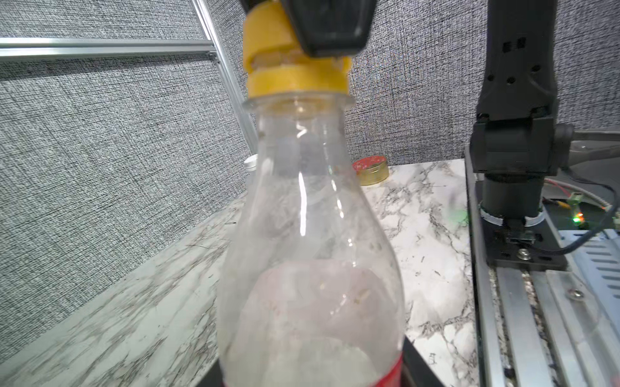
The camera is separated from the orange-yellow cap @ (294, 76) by 50 mm.
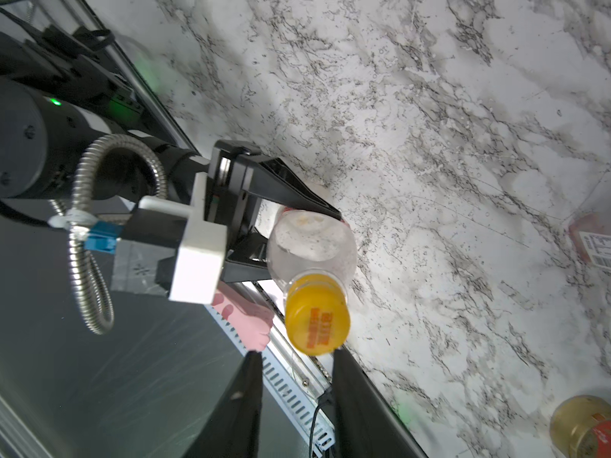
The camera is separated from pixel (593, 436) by 357 mm.
